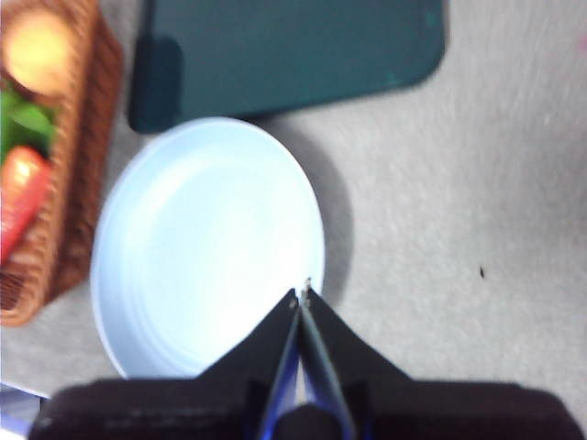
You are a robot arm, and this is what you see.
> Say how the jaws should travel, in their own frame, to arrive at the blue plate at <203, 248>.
Left by 75 mm, down by 63 mm, forward by 180 mm.
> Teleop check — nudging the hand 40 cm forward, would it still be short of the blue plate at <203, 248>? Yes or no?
No.
